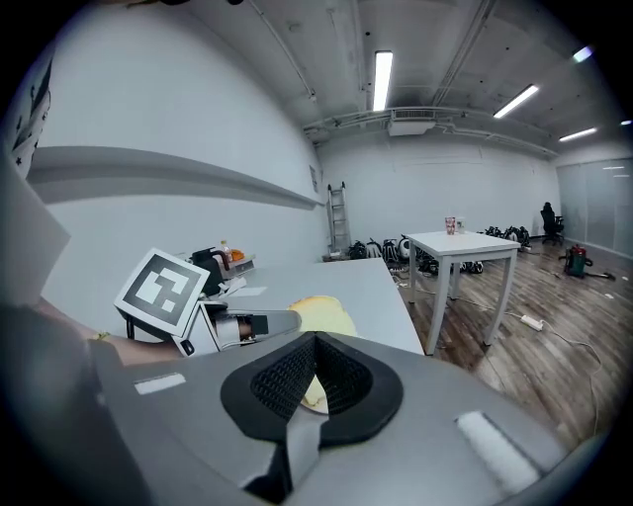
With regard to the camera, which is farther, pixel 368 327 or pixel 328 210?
pixel 328 210

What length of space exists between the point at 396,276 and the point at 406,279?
19.8 cm

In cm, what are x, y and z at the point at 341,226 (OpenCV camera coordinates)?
(58.7, -67.2, 354.1)

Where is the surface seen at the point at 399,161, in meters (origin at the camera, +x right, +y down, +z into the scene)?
(1.841, -2.102, 2.808)

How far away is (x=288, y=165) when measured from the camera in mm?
1750

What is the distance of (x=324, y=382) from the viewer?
0.09 m

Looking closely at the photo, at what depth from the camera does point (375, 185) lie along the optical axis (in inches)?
121.73

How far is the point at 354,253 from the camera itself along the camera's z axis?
2940mm

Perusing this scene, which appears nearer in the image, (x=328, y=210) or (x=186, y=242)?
(x=186, y=242)

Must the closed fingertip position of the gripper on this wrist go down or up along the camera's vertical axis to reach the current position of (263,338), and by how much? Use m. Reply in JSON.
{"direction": "down", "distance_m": 0.028}

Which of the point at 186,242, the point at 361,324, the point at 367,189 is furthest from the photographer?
the point at 367,189

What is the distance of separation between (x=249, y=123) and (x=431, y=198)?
3.58 meters

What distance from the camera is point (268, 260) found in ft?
4.71

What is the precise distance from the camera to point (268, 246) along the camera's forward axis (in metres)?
1.46

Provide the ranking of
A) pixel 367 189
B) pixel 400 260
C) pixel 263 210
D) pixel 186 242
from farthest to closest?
pixel 367 189 → pixel 400 260 → pixel 263 210 → pixel 186 242

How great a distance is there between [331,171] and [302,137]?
116.3 cm

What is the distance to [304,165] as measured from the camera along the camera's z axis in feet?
7.68

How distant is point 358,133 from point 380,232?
244.5 centimetres

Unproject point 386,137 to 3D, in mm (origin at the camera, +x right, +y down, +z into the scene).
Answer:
(1594, -2711, 2766)

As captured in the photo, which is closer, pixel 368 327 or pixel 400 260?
pixel 368 327

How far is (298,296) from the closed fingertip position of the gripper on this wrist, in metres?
0.40

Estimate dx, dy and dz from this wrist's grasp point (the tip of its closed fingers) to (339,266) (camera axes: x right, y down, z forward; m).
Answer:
(0.122, 0.008, 0.655)

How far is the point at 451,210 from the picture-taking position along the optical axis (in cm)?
262.4

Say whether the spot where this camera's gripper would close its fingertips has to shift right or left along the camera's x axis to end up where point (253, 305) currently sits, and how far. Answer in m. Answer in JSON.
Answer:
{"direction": "left", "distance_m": 0.209}

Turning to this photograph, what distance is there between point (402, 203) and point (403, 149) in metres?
1.27

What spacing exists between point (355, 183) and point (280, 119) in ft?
7.05

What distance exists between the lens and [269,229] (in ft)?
4.92
